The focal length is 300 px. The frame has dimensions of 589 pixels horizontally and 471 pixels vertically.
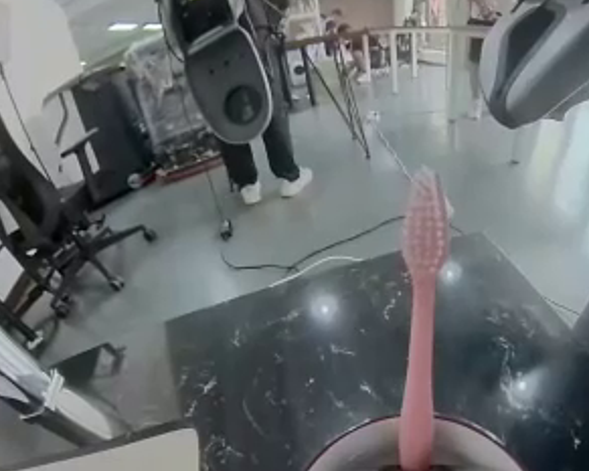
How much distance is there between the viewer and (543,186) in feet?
4.23

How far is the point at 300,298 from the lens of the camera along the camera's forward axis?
273 millimetres

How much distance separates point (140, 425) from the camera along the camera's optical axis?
22.0 centimetres

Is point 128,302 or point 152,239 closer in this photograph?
point 128,302

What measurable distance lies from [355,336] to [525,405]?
0.433 feet

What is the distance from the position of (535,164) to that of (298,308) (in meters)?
1.93

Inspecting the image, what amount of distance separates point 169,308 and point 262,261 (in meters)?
0.43

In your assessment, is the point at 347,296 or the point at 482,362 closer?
the point at 482,362

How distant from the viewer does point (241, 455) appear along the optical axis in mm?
172

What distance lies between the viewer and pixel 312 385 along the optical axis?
0.649 feet

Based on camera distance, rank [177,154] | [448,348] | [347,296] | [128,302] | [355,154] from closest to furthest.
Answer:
[448,348] → [347,296] → [128,302] → [355,154] → [177,154]

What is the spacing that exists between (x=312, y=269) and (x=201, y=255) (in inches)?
23.98

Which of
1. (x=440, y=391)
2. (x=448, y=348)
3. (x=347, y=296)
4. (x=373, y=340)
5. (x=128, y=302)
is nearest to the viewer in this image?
(x=440, y=391)

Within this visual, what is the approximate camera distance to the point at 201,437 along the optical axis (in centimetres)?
19.4

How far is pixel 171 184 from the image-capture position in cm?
253.0

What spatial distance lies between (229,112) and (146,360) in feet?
3.95

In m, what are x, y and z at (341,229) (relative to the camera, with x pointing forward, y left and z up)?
(1.371, -0.200, 0.030)

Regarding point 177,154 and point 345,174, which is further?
point 177,154

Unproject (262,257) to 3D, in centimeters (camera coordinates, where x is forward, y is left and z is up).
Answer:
(136.3, 13.8, -9.2)

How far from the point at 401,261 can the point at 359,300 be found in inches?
2.36

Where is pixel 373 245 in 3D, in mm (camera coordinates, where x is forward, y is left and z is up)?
(1226, -312, -35)

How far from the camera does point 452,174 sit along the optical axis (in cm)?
155.9

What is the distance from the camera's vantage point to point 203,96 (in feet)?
4.19
